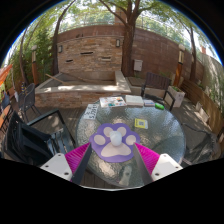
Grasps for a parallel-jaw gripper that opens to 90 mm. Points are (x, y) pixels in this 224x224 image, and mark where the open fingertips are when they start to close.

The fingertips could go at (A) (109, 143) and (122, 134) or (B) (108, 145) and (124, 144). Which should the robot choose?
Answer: A

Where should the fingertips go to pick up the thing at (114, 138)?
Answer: [[108, 138], [123, 137]]

